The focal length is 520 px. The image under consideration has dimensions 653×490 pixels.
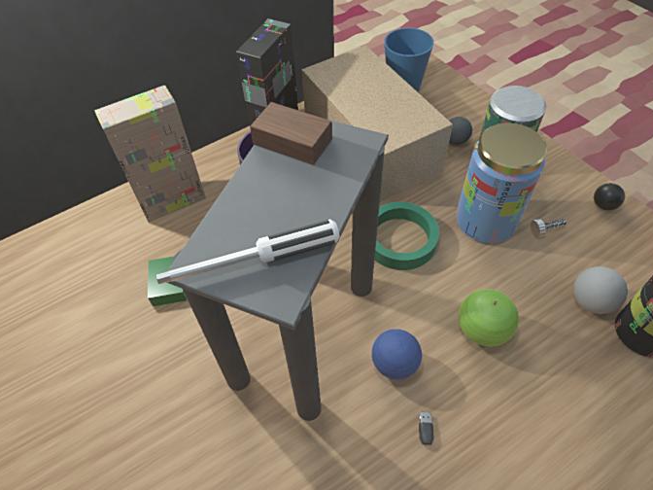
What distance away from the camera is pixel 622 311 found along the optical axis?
628 mm

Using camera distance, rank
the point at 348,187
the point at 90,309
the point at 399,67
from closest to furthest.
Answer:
the point at 348,187
the point at 90,309
the point at 399,67

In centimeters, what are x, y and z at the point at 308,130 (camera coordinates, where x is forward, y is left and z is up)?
(46.3, 1.6, 10.2)

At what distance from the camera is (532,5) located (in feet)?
7.237

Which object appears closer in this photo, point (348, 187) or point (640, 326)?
point (348, 187)

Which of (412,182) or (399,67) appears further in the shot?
(399,67)

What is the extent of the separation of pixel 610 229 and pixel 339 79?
437 mm

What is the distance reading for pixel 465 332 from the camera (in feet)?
2.005

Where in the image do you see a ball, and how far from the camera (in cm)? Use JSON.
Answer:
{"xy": [609, 196], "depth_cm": 72.1}

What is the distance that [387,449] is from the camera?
563 mm

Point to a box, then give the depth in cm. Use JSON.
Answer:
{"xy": [382, 109], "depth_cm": 74.2}

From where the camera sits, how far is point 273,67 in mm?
727

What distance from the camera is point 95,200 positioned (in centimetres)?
78.4

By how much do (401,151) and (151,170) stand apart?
337mm

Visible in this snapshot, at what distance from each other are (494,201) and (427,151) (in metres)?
0.133

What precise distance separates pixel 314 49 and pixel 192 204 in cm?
65.5

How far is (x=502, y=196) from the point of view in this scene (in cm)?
63.8

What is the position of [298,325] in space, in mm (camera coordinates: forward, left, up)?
(397, 21, -61)

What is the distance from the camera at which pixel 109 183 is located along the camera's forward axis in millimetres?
1170
